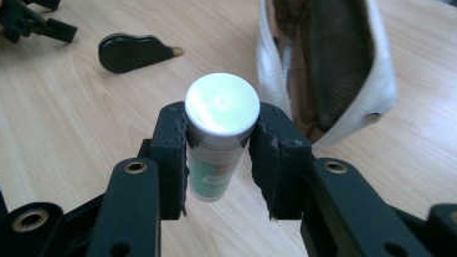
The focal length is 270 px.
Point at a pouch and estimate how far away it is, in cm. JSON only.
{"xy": [325, 75], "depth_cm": 23.2}
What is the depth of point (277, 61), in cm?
18.7
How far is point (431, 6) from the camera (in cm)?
39.0
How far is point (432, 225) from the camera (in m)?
0.056
